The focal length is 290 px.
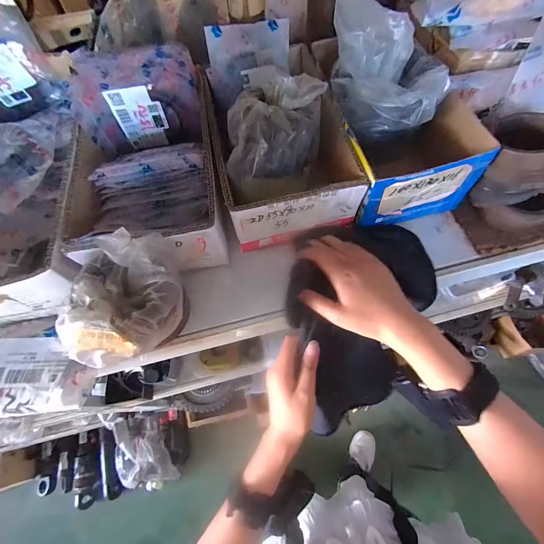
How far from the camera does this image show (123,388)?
627mm

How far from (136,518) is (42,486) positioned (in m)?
0.382

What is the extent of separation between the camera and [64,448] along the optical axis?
1.146m

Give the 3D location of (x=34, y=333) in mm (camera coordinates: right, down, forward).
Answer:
(-263, 68, 318)

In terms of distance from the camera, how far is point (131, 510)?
1.126 m

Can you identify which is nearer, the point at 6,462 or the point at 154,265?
the point at 154,265

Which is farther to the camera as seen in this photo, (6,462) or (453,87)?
(6,462)

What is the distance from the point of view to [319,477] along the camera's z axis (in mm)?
1118

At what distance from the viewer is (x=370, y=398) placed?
0.448m

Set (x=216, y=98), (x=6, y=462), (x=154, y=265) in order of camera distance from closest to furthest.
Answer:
1. (x=154, y=265)
2. (x=216, y=98)
3. (x=6, y=462)

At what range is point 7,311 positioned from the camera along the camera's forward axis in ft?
0.980

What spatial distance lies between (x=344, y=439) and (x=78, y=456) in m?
1.065

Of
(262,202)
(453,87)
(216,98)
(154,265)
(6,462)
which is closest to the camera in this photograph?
(154,265)

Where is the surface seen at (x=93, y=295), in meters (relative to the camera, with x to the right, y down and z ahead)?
(-0.157, 0.020, 0.252)

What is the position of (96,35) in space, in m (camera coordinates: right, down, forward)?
(-0.271, -0.365, 0.443)

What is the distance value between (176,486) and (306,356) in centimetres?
120.9

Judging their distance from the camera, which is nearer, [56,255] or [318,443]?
[56,255]

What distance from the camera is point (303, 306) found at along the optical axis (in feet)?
1.069

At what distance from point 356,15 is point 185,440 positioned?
4.631 ft

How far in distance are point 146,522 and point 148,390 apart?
865mm

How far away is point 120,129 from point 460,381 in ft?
1.592

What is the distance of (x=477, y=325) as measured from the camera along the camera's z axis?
1006 mm

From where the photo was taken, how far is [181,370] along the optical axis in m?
0.674
